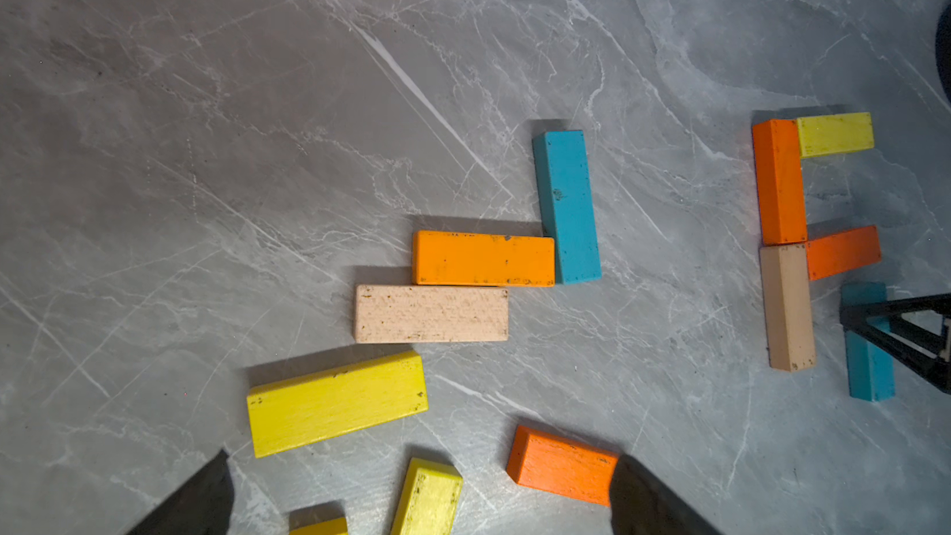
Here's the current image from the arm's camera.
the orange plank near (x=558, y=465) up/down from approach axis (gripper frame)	Down by 4.7 in
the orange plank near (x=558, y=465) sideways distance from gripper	Right by 3.1 in
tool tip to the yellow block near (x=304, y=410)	4.5 in
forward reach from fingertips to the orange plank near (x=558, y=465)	3.6 in
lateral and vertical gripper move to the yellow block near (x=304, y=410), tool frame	Left by 2.3 in and down by 2.4 in
